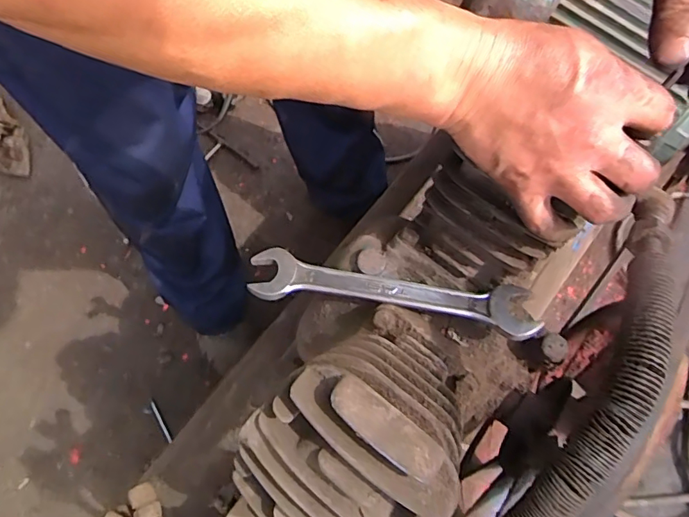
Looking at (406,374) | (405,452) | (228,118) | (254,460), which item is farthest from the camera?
(228,118)

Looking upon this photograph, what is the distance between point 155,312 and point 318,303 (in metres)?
0.716

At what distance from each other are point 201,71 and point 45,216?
1007 mm

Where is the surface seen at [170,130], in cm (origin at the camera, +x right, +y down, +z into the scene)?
(-20.7, -15.2, 60.6)

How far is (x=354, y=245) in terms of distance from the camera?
410 millimetres

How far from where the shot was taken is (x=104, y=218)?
3.551ft

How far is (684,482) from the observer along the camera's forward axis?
91.7 cm

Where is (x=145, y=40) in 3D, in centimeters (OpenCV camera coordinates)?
(-8.5, -9.4, 21.9)

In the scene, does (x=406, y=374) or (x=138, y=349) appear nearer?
(x=406, y=374)

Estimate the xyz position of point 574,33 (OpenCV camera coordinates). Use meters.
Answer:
(0.121, -0.118, 0.268)

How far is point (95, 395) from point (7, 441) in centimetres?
16.9

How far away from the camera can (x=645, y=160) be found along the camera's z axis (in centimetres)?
27.3

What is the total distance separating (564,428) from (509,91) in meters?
0.272

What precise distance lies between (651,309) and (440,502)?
0.147m

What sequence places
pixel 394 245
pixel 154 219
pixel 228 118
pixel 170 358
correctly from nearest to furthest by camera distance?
1. pixel 394 245
2. pixel 154 219
3. pixel 170 358
4. pixel 228 118

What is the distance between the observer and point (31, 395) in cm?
97.5

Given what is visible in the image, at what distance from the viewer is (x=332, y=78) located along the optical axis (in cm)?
25.5

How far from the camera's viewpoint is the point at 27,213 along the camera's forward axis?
3.530 feet

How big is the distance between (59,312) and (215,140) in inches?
18.81

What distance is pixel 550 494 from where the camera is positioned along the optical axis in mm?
247

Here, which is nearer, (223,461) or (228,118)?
(223,461)

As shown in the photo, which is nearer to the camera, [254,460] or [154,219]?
[254,460]

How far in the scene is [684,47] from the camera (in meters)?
0.268
